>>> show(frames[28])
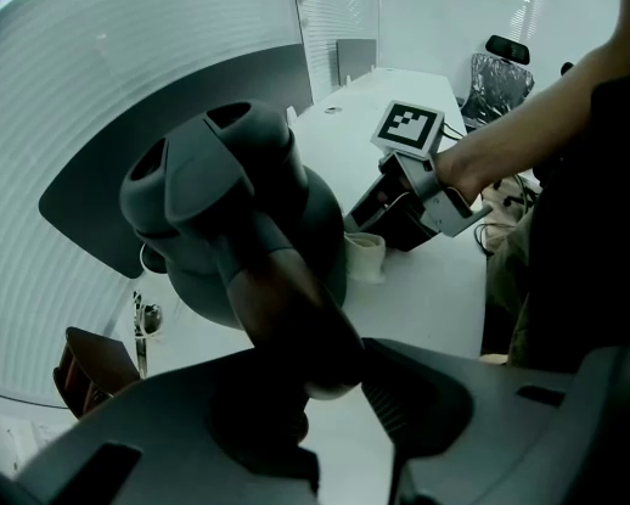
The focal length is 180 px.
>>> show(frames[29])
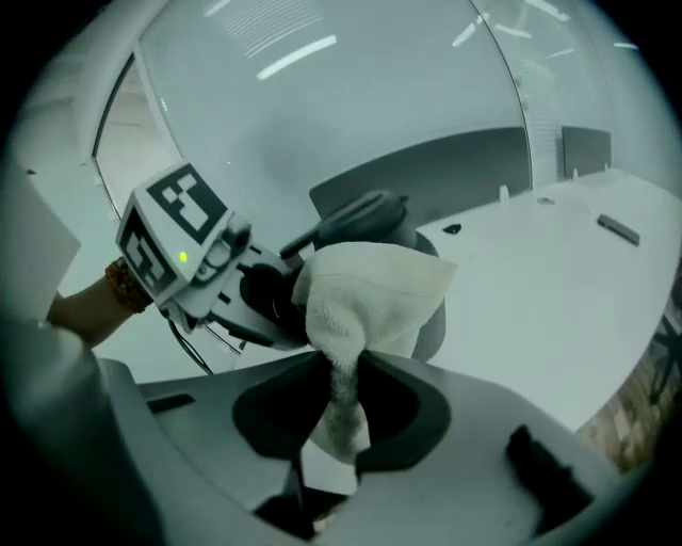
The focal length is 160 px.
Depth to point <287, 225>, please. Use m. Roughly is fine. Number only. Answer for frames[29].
0.56
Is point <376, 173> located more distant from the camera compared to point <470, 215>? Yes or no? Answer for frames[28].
Yes
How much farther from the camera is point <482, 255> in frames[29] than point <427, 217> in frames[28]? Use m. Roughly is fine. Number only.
0.12
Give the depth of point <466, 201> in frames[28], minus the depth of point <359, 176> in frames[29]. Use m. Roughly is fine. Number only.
-0.26
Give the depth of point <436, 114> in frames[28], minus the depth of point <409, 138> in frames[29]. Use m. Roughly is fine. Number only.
-0.25
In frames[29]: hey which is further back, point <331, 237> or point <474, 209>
point <474, 209>
